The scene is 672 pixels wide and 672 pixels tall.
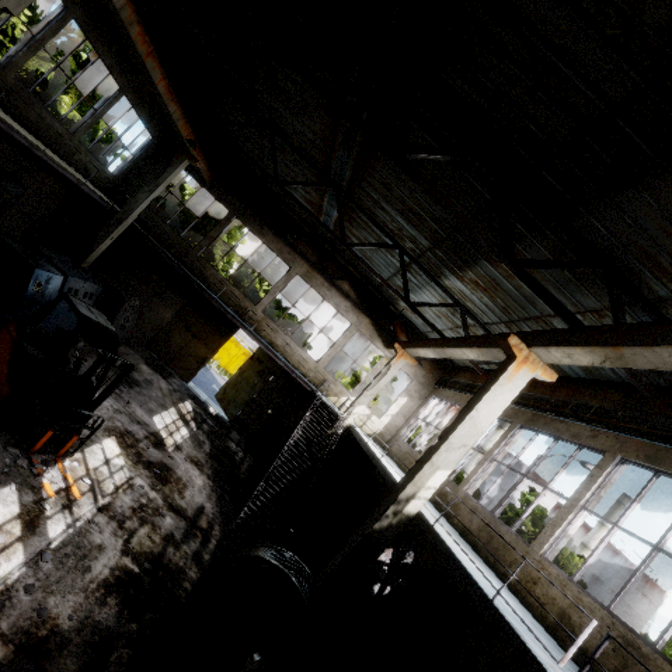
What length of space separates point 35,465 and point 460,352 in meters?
10.3

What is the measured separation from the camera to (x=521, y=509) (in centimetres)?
4694

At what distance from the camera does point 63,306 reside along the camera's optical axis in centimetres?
1311

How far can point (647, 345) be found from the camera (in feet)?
19.5

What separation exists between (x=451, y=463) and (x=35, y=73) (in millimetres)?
22706

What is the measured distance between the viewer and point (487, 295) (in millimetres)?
12985

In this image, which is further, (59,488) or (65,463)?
(65,463)

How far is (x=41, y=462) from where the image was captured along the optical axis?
8238 mm

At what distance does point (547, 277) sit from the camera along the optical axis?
9.89m

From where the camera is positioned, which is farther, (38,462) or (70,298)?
(70,298)

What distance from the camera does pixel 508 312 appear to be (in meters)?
12.8

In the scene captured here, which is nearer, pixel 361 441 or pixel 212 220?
pixel 361 441

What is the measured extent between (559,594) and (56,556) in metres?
8.39

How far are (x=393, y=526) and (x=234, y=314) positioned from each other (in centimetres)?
1393

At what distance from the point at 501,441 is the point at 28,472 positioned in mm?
11866

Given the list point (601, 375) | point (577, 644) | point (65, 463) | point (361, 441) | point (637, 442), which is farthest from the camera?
point (361, 441)

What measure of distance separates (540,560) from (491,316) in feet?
23.1

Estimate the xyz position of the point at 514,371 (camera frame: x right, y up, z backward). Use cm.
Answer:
(346, -67, -890)

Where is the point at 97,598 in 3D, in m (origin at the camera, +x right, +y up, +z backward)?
(-3.57, -3.90, -6.71)

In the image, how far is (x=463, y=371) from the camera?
68.3 feet

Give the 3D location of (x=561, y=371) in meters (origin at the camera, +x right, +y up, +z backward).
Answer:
(6.57, -1.00, -13.35)

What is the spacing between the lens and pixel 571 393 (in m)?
12.5

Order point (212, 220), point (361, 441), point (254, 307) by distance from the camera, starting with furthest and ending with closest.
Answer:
1. point (212, 220)
2. point (254, 307)
3. point (361, 441)
